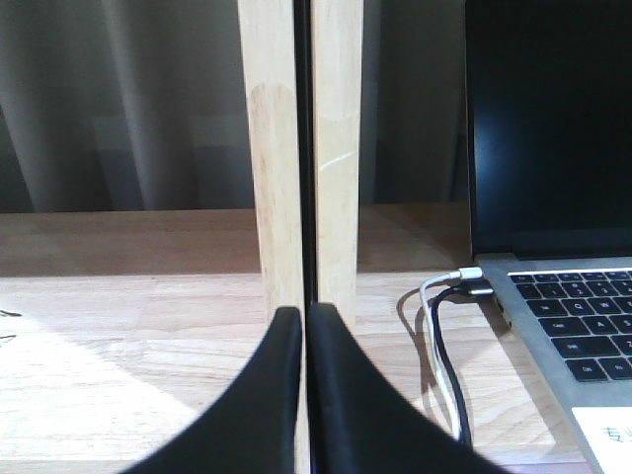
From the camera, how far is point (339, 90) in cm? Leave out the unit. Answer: 17.7
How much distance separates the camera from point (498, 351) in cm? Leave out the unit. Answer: 33.3
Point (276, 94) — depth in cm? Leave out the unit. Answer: 17.1
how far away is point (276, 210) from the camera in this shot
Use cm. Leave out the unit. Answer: 19.5
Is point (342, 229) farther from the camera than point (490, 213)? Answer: No
